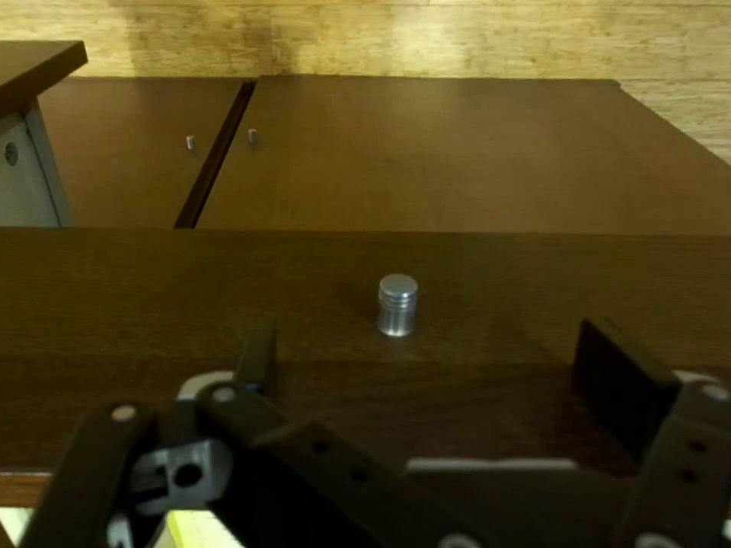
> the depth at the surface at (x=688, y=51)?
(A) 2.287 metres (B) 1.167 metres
(B)
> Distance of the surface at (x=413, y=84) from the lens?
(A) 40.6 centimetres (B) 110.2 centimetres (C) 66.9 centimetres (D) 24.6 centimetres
(B)
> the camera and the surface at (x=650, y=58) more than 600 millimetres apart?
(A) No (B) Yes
(B)
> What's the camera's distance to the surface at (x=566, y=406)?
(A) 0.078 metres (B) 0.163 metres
(B)
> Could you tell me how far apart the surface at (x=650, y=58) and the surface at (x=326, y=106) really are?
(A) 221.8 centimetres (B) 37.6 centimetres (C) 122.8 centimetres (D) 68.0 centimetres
(D)
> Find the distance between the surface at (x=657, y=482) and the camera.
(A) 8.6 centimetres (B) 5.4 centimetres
(A)
